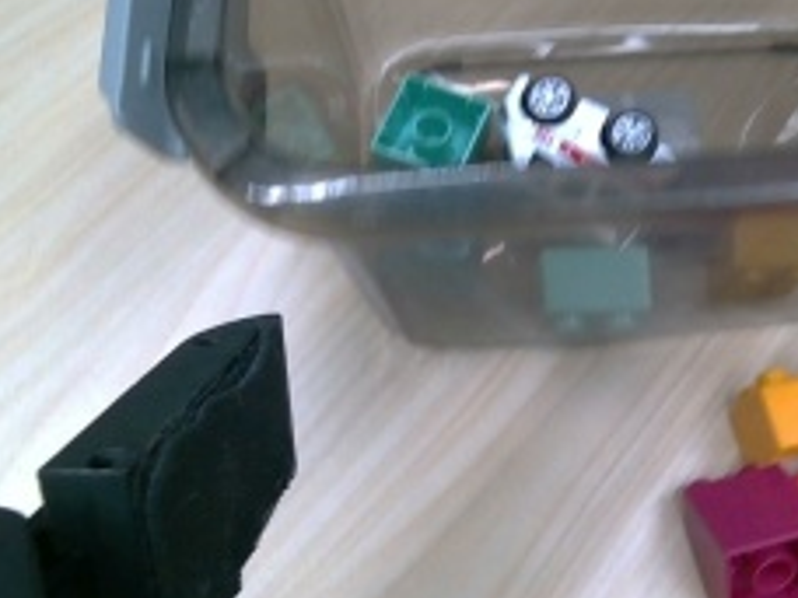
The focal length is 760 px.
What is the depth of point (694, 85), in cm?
29.3
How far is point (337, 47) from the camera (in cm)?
25.4
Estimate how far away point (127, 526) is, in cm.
6.4
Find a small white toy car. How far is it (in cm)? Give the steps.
Position in the image: (565, 131)
Edges: (505, 120), (652, 120)
Size in pixels = 652 - 505 = 147 px
Actual size ≈ 4.5 cm
Distance from the camera = focal length * actual size / size in pixels = 760 * 4.5 / 147 = 23.3 cm
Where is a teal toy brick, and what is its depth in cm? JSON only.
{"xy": [435, 124], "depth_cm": 26.1}
